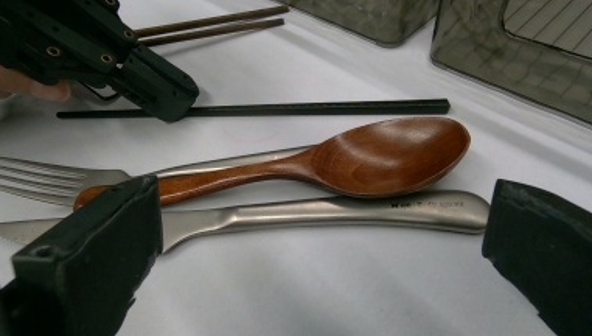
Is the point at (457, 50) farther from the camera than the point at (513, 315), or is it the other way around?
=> the point at (457, 50)
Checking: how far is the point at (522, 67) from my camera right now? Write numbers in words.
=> sixteen centimetres
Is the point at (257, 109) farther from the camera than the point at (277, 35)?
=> no
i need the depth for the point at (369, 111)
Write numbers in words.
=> eighteen centimetres
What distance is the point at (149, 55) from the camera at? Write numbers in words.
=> eighteen centimetres
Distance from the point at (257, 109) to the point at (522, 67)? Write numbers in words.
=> thirteen centimetres
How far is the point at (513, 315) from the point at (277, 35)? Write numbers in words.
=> twenty-one centimetres
